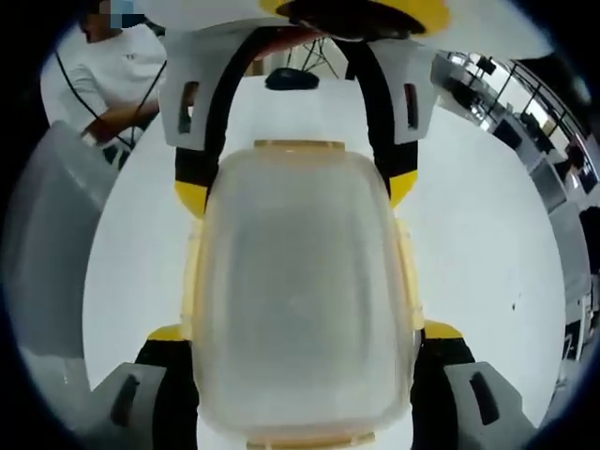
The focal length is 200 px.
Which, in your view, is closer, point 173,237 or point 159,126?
point 173,237

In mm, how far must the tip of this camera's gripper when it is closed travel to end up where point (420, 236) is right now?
137

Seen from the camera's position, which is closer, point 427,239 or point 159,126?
point 427,239

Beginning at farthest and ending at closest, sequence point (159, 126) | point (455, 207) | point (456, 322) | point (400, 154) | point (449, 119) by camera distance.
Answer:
point (449, 119) > point (159, 126) > point (455, 207) > point (456, 322) > point (400, 154)

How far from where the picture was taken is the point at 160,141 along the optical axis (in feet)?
0.735

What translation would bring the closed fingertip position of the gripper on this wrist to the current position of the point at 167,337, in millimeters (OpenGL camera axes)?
(-102, -15, 32)

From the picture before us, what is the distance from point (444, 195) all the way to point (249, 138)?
270 mm

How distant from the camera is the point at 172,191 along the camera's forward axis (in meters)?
0.187

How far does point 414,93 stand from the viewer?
0.067 meters

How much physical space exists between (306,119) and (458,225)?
0.255 metres

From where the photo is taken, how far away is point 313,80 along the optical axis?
290 mm

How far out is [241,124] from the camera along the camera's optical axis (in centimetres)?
24.0

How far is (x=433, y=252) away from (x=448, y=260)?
0.025 meters

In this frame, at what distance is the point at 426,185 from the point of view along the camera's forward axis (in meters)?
0.220

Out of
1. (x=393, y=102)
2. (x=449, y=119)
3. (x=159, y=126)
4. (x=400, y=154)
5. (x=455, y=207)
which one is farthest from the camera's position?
(x=449, y=119)

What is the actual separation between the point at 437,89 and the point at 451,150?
167.02 inches

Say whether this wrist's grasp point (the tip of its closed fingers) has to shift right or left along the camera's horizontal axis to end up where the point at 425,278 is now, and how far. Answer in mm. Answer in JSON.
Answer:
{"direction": "right", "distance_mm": 109}

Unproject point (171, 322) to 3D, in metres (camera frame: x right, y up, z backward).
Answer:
(-0.116, -0.080, -0.132)

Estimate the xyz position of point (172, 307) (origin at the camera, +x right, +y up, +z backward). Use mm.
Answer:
(-116, -68, -138)

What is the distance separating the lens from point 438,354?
3.24 inches

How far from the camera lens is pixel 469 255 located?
0.182m

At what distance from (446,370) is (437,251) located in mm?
142

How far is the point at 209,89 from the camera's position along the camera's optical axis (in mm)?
61

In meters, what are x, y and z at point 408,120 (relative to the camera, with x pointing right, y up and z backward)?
(0.055, 0.058, -0.082)

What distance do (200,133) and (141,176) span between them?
0.678 feet

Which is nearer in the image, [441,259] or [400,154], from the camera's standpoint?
[400,154]

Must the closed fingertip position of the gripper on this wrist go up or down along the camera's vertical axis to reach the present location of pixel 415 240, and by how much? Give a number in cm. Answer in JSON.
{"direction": "up", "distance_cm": 4.6}
